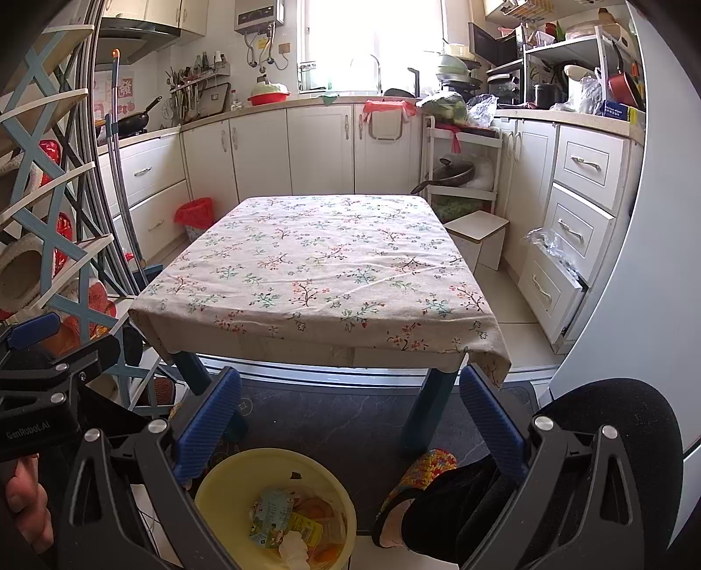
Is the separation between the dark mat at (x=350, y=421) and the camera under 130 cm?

yes

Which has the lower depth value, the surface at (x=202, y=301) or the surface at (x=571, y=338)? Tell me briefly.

The surface at (x=202, y=301) is the nearer one.

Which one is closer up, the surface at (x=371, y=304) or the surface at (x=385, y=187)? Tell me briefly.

I'd say the surface at (x=371, y=304).

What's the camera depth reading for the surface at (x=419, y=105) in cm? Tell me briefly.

102.2 cm or so.

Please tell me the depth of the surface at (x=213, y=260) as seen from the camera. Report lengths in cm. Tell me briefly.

About 41.3 cm from the camera.

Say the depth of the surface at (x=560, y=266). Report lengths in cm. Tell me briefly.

Estimated at 65.1 cm.

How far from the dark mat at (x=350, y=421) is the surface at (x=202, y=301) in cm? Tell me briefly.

Just about 47.5 cm.

